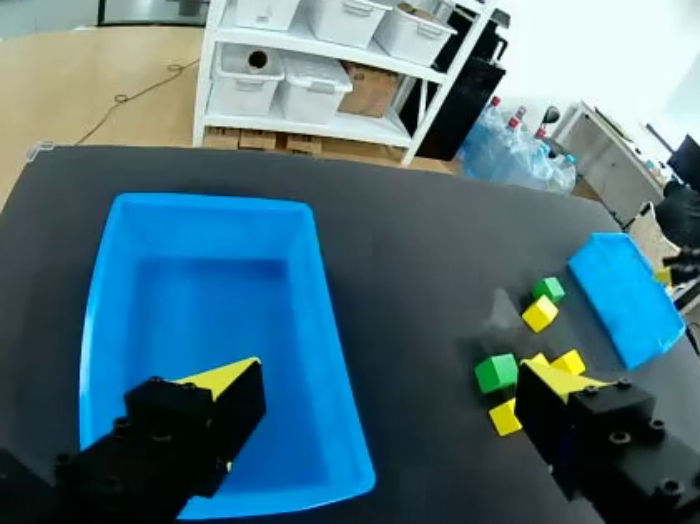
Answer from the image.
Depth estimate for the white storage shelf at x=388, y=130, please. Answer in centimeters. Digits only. 177.8
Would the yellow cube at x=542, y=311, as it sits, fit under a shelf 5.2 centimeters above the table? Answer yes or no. yes
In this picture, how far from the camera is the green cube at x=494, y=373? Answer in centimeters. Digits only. 30.8
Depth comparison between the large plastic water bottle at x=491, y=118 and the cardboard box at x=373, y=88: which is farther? large plastic water bottle
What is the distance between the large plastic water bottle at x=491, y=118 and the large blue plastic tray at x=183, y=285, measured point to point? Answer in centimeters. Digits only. 194.4
